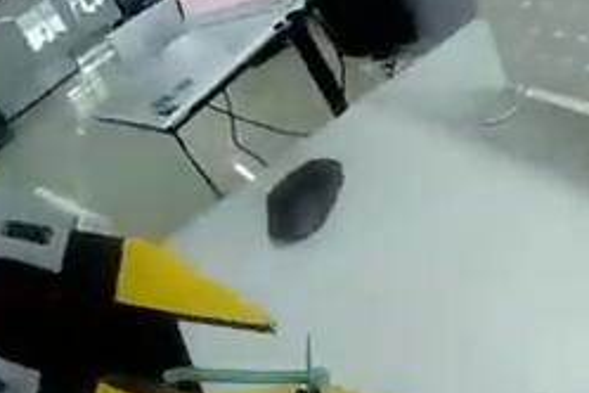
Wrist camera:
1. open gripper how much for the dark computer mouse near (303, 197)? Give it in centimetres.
Around 5.5 centimetres across.
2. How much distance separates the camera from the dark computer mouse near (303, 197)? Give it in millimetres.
Depth: 449 millimetres.
